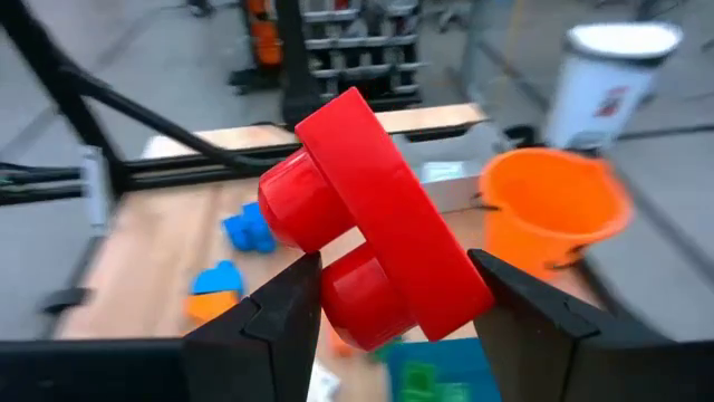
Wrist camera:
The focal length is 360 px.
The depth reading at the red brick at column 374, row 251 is eighty-seven millimetres.
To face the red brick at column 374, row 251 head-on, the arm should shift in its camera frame up.
